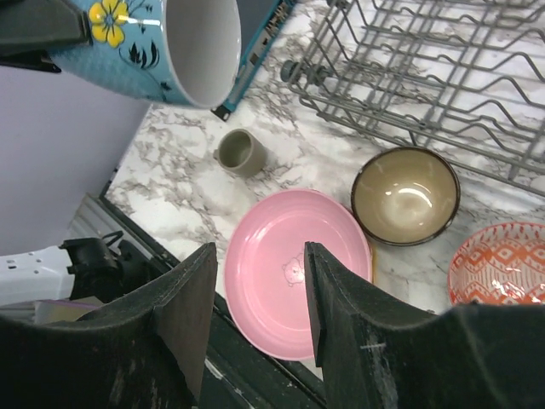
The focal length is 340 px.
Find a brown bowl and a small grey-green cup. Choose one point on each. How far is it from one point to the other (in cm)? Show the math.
Brown bowl: at (405, 191), depth ≈ 40.5 cm
Small grey-green cup: at (233, 146), depth ≈ 52.9 cm
Offset across the image ≈ 23.7 cm
Depth offset = 52.9 − 40.5 = 12.4 cm
Total distance = √(offset across the image² + depth offset²) = √(23.7² + 12.4²) = 26.7 cm
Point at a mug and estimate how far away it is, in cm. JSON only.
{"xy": [137, 61], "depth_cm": 16.9}
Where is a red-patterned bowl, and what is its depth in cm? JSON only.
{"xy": [496, 267], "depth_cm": 34.2}
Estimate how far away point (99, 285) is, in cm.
49.5
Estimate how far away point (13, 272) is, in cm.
42.0
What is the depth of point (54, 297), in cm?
46.2
